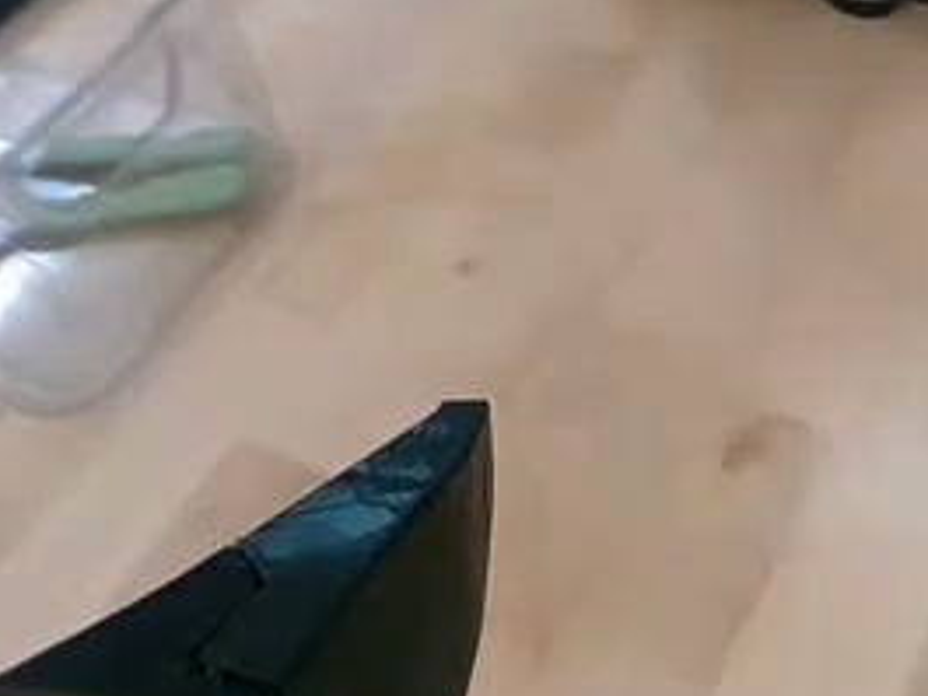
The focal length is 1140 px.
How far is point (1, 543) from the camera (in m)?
0.39
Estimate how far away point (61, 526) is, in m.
0.39
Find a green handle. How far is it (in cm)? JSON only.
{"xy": [194, 194], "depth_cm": 48.4}
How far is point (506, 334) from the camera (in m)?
0.41
